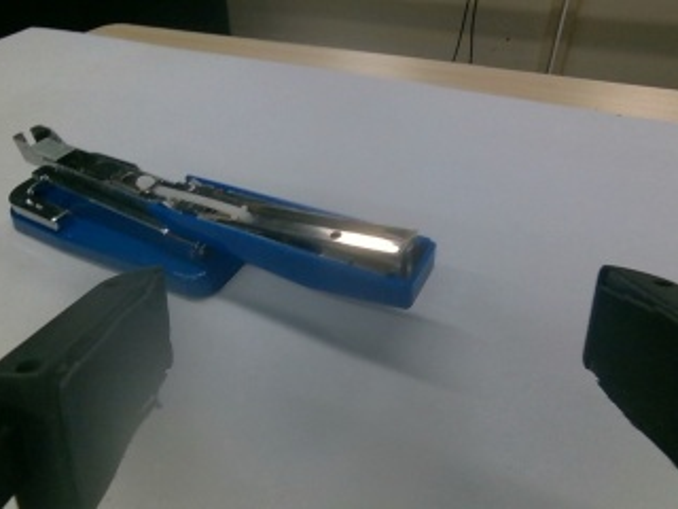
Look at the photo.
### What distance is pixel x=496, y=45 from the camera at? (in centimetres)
130.0 cm.

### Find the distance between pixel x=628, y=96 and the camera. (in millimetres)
343 mm.

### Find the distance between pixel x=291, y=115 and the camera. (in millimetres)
305 mm.

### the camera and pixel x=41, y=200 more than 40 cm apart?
No.

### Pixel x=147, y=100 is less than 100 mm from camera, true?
No.

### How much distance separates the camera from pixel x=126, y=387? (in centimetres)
7.1 cm.

